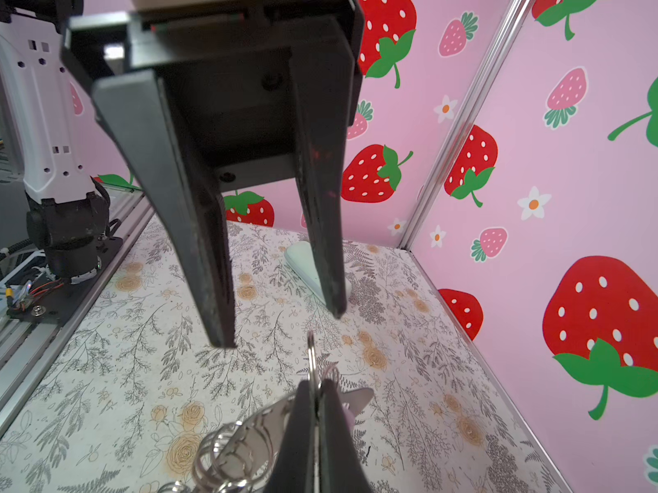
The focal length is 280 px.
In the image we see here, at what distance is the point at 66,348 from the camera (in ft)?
1.177

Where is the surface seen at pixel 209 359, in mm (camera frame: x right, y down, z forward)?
(-180, 158, 408)

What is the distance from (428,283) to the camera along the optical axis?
75.9 cm

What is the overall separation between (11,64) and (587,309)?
2.684 feet

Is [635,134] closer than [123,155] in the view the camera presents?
No

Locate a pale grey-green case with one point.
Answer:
(299,261)

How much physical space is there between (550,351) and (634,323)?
0.125 metres

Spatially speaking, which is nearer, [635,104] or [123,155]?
[123,155]

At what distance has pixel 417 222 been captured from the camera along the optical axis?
2.856ft

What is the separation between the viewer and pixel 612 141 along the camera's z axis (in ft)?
1.496

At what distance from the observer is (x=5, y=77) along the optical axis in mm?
278

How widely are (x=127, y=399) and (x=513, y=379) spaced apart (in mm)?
645

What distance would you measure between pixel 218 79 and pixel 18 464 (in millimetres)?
414

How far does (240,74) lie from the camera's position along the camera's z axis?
87 mm

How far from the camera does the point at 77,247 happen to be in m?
0.410

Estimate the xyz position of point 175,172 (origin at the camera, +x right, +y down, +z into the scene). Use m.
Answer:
(-0.044, -0.020, 0.077)

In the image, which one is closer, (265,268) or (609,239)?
(609,239)

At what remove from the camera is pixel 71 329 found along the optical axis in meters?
0.380
